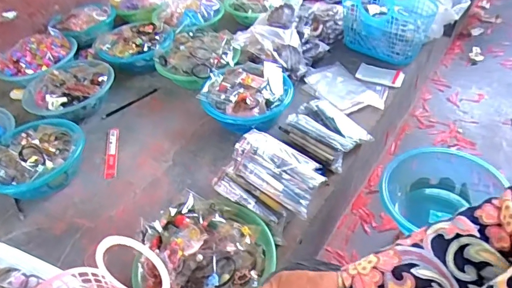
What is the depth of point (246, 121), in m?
0.98
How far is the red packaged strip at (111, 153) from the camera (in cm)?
100.5
